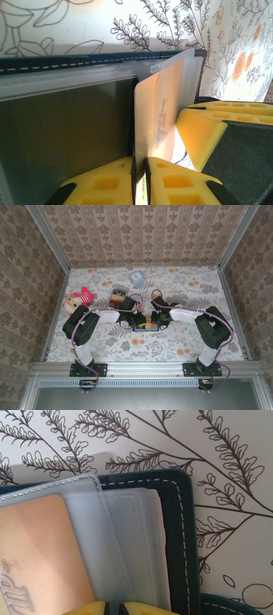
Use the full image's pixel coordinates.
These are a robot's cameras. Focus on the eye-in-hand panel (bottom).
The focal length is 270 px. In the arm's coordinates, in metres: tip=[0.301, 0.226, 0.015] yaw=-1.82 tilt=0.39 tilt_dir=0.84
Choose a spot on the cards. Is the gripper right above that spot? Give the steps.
Cards: at (23, 566)
Spot straight below the gripper: (117, 613)
Gap right in the picture ≈ -0.029 m
Gap up in the picture ≈ 0.018 m
Picture right, in the arm's axes = (cos(yaw), sin(yaw)) = (cos(-1.82), sin(-1.82)) = (-0.247, -0.969)
Picture up, in the arm's axes = (-sin(yaw), cos(yaw)) = (0.969, -0.247)
Move = gap right · picture right + gap up · picture up = -0.029 · (-0.247, -0.969) + 0.018 · (0.969, -0.247) = (0.025, 0.024) m
New position = tip + move = (0.301, 0.226) + (0.025, 0.024) = (0.326, 0.250) m
Length of the move = √(0.025² + 0.024²) = 0.035 m
Lined up (within 0.02 m)? 0.035 ≥ 0.02, so no
